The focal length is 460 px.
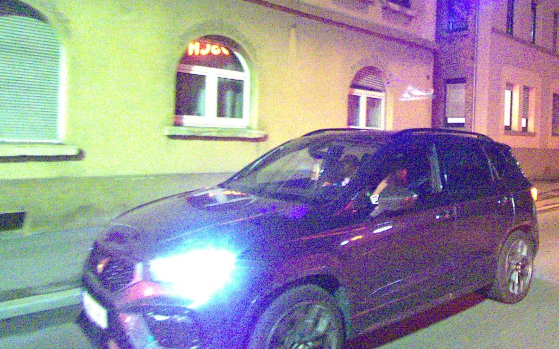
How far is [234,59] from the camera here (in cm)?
880

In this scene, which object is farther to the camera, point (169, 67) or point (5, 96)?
point (169, 67)

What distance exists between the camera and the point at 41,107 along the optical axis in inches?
264

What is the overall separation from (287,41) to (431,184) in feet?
19.2

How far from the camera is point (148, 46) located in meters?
7.26

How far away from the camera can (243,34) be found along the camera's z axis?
8.25 meters

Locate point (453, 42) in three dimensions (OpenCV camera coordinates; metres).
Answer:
(5.82, -4.25, 14.61)

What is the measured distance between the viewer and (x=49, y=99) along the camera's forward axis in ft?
22.1

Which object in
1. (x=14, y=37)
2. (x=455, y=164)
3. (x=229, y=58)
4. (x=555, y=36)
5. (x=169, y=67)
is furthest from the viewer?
(x=555, y=36)

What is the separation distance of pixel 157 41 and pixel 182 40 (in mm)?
406

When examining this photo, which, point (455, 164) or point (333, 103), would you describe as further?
point (333, 103)

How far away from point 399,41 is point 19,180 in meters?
8.34

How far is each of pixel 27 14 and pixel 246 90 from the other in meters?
3.60

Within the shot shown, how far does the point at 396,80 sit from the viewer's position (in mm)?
10907

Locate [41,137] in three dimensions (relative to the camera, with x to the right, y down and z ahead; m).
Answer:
(-3.25, -0.51, 6.75)

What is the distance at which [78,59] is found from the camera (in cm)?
671

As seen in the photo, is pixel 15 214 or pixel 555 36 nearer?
pixel 15 214

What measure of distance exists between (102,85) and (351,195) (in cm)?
430

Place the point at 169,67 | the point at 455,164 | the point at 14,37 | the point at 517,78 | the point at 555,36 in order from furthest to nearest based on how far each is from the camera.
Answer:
the point at 555,36
the point at 517,78
the point at 169,67
the point at 14,37
the point at 455,164

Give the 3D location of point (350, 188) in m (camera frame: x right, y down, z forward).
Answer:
(0.73, 0.13, 4.63)

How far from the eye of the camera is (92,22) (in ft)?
22.2

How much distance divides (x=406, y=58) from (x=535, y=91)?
7.86m

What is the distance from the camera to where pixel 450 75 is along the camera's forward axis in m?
14.8
